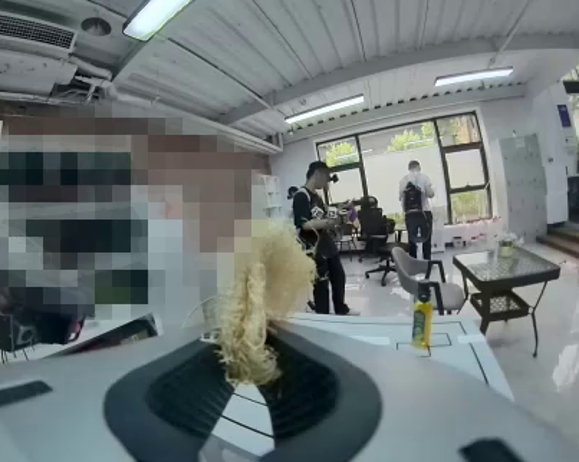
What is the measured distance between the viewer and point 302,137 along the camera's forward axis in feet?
14.74

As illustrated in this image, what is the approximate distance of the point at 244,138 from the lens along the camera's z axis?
11.038ft

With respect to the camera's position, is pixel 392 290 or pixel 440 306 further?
pixel 392 290

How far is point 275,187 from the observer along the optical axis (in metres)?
4.34

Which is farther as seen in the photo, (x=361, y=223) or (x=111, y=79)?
(x=361, y=223)

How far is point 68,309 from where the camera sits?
0.481 ft

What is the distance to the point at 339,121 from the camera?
4175 mm

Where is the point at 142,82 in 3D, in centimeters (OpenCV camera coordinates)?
(-160.4, -170.4, 177.8)

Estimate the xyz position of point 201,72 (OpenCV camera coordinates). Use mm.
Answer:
(-932, -1813, 1961)

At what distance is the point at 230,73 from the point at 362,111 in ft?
9.46

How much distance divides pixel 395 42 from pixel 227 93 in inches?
87.26

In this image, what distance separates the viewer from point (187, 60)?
1.69 m

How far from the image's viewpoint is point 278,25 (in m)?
1.51

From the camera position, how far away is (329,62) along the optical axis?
7.404ft

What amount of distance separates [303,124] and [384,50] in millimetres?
2415

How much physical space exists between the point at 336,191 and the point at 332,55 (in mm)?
2988

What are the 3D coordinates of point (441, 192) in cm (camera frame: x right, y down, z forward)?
(294.0, -67.3, 385.1)

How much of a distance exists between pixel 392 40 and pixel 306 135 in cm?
271.2

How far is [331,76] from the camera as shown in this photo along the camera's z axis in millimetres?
2464

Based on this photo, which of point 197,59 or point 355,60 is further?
point 355,60

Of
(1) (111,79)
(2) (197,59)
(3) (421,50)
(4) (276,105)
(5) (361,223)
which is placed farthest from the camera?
(5) (361,223)

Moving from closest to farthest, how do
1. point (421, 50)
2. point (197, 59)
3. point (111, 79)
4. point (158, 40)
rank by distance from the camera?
point (158, 40)
point (111, 79)
point (197, 59)
point (421, 50)

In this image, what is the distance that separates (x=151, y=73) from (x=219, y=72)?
0.77 metres
